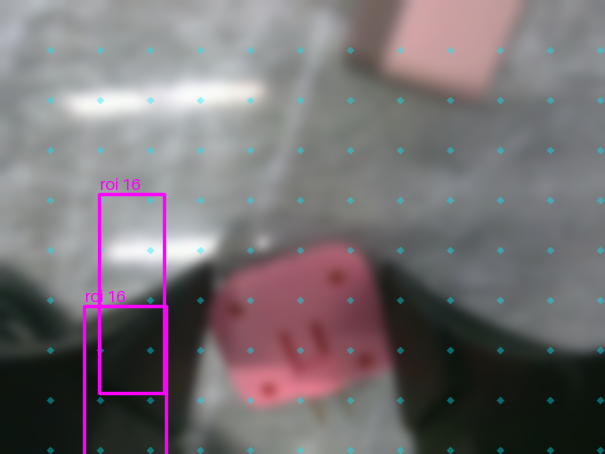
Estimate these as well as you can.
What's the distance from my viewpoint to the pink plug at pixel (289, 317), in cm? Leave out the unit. 13.4
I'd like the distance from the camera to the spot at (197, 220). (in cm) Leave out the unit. 15.1
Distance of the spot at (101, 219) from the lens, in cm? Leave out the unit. 15.4
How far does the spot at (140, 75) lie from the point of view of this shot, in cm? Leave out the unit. 13.8
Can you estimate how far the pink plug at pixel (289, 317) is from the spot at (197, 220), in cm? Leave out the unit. 5.5
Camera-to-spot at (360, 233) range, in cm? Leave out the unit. 14.9
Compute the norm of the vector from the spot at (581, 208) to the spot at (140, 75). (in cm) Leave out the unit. 17.5
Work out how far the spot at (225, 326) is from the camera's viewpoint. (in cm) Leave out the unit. 13.7
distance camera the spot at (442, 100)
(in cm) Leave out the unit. 13.2
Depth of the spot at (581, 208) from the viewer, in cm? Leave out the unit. 14.1
